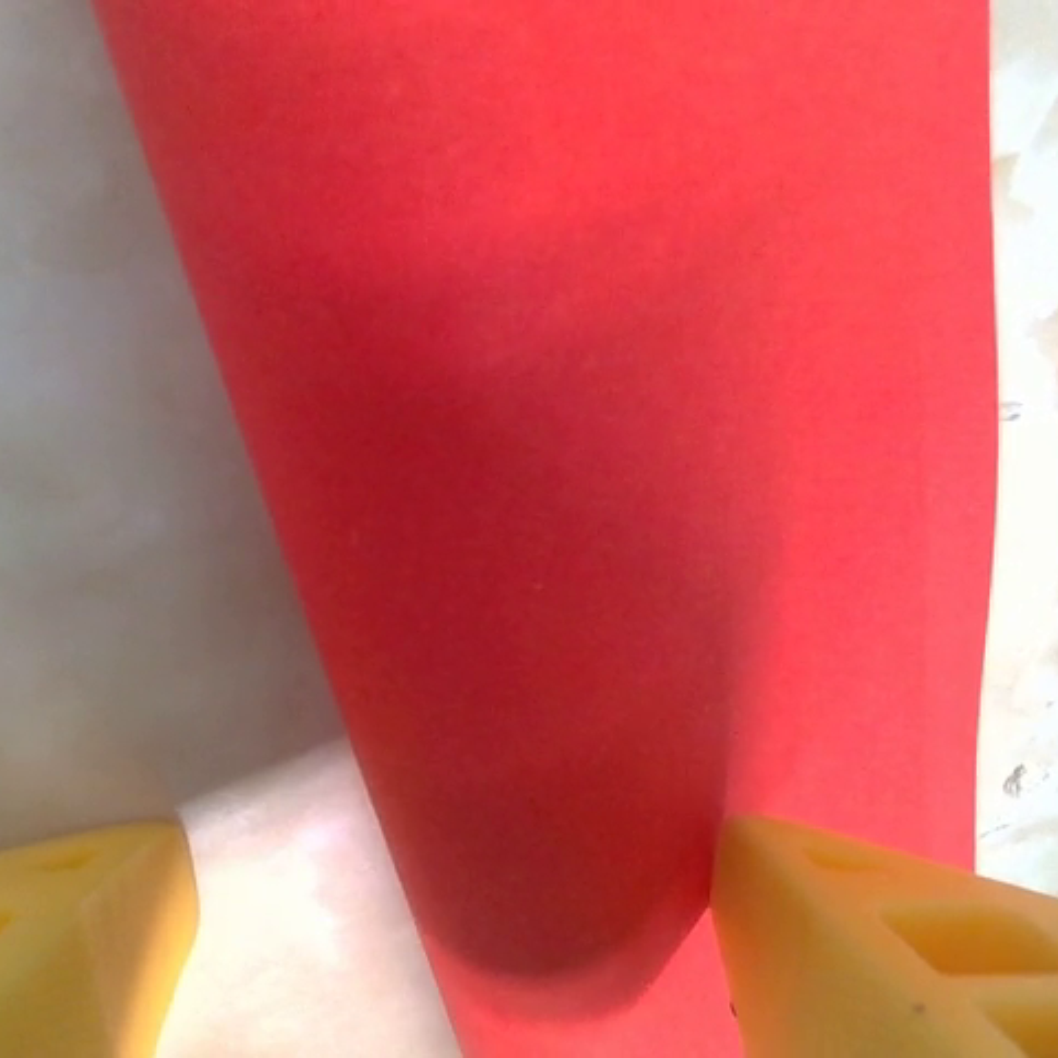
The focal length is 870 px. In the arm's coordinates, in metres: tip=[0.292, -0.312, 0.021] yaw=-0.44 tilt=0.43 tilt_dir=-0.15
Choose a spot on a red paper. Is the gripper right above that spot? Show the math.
Red paper: pixel (596, 296)
Where the gripper would land: (443, 843)
Error right in the picture ≈ 0.014 m
Error up in the picture ≈ 0.059 m
Picture right, in the arm's axes = (cos(yaw), sin(yaw)) = (cos(-0.44), sin(-0.44)) = (0.905, -0.426)
Picture up, in the arm's axes = (-sin(yaw), cos(yaw)) = (0.426, 0.905)
Move = error right × picture right + error up × picture up = 0.014 × (0.905, -0.426) + 0.059 × (0.426, 0.905) = (0.038, 0.047) m
Target = tip + move = (0.292, -0.312) + (0.038, 0.047) = (0.330, -0.265) m
Distance to move = √(0.038² + 0.047²) = 0.060 m
Lined up (within 0.02 m)? 0.060 ≥ 0.02, so no
